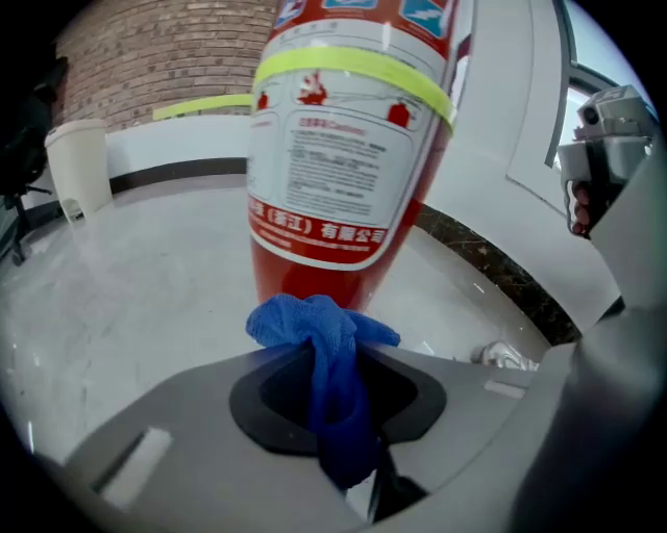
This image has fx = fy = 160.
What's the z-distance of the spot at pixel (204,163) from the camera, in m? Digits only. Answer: 0.639
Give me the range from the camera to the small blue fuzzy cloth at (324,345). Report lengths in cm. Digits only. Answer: 9.4
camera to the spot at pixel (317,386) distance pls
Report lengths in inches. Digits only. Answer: 3.7
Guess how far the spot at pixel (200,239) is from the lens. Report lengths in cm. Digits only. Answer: 25.6
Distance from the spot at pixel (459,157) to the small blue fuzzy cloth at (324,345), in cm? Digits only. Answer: 66.9
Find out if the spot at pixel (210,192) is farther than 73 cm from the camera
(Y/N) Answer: N.
